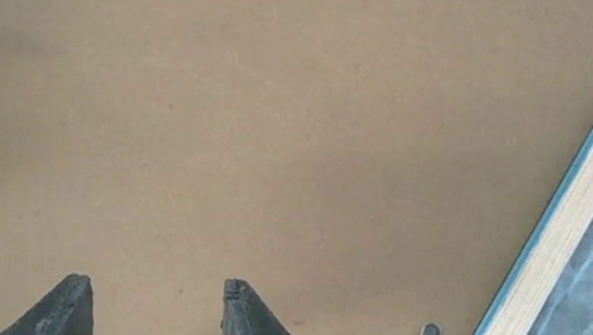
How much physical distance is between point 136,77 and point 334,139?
9.4 centimetres

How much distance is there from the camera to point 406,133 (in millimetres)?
312

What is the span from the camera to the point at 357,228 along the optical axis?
0.30 metres

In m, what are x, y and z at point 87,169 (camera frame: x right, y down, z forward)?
(-0.095, 0.001, 0.303)

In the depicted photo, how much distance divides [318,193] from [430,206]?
4.7 centimetres

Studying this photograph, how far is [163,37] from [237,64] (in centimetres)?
3.7

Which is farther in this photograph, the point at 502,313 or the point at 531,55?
the point at 531,55

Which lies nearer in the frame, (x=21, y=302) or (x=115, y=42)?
(x=21, y=302)

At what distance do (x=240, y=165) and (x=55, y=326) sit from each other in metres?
0.20

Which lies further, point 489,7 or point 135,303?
point 489,7

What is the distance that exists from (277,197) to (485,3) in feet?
0.41

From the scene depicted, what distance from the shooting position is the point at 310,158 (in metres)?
0.31

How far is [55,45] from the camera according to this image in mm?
316

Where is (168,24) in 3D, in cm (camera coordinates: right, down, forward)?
(-6.0, -6.6, 31.9)

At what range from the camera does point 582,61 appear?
322mm

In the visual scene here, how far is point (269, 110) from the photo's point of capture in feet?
1.02

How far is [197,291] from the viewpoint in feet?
0.96

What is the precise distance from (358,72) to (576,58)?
92 millimetres

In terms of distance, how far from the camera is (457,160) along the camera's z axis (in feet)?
1.02

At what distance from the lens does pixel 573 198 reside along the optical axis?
12.02 inches

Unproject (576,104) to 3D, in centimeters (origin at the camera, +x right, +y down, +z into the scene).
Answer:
(11.6, -2.6, 31.8)
